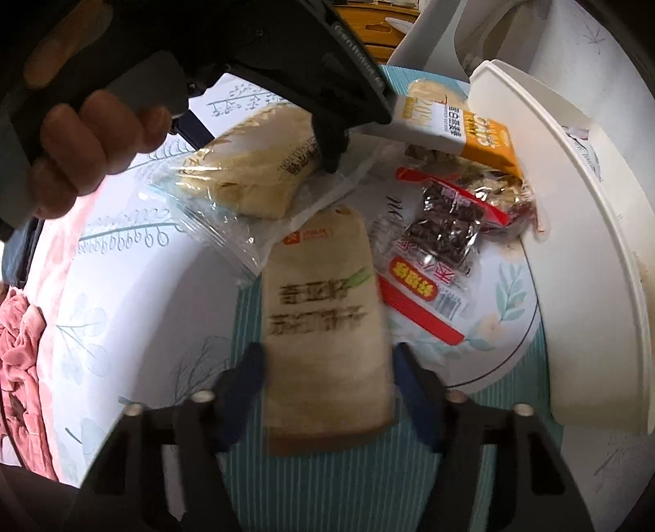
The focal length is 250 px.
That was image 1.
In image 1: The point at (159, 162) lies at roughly 19 centimeters from the camera.
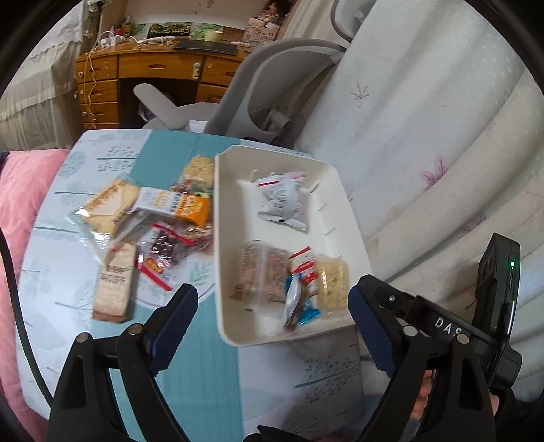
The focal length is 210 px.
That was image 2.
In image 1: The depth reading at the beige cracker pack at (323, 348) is 11 centimeters.
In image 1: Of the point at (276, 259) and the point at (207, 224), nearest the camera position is the point at (276, 259).
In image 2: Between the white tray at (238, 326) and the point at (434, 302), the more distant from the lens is the white tray at (238, 326).
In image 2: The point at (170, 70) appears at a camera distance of 73 centimeters.
